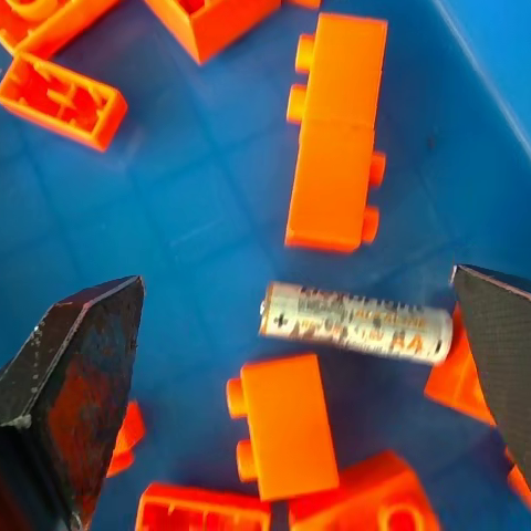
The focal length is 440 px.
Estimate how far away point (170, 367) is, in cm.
11.4
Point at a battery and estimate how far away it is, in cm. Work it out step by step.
Location: (356, 322)
Edges: (260, 306), (452, 339)
Size in pixels = sqrt((452 - 260)^2 + (339 - 306)^2) = 195 px
Real size: about 4.7 cm
Distance = focal length * real size / size in pixels = 440 * 4.7 / 195 = 10.6 cm
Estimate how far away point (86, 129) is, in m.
0.118
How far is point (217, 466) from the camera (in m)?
0.111
